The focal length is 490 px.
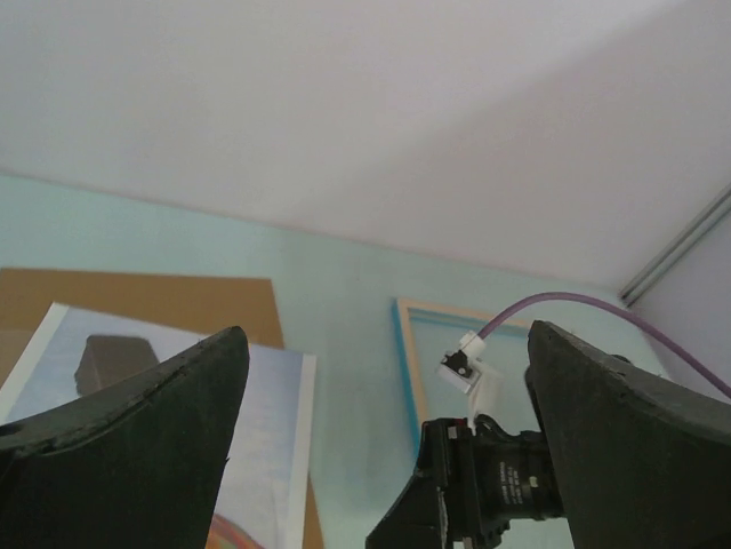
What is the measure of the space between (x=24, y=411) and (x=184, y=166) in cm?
35.3

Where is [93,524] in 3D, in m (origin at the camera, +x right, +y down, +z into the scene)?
(-0.041, 0.038, 0.075)

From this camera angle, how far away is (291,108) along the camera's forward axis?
640 mm

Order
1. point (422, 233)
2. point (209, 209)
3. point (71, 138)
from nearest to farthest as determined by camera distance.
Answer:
point (71, 138), point (209, 209), point (422, 233)

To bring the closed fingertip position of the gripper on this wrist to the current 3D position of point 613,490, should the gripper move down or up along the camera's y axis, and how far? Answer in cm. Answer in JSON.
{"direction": "down", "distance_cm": 2.2}

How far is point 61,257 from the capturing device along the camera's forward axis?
598mm

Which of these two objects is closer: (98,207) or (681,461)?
(681,461)

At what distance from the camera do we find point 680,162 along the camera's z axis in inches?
31.14

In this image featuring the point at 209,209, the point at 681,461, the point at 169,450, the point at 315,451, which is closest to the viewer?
the point at 681,461

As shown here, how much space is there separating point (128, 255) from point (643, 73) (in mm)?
739

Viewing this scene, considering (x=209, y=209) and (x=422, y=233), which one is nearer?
(x=209, y=209)

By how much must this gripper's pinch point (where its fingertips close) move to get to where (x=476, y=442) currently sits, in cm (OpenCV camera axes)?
(8.1, 11.2, 22.8)

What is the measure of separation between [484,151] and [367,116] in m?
0.190

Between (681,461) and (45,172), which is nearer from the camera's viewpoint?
(681,461)

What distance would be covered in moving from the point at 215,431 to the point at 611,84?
737mm

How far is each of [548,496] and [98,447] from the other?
1.122 ft

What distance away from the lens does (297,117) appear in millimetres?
650

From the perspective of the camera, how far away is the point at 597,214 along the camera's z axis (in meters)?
0.852

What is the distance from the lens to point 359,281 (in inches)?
29.53

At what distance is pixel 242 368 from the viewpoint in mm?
149

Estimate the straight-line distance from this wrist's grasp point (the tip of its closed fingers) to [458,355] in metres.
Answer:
0.271

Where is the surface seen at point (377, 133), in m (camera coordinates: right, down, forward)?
(0.017, -0.196, 0.683)

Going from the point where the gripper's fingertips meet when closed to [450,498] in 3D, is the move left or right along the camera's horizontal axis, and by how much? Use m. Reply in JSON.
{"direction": "right", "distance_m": 0.057}

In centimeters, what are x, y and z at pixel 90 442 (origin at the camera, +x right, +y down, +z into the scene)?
(-4.0, 2.5, 7.4)

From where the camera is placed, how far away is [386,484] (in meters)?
0.540

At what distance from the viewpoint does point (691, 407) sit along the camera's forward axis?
0.261 feet

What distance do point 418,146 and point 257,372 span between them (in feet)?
1.250
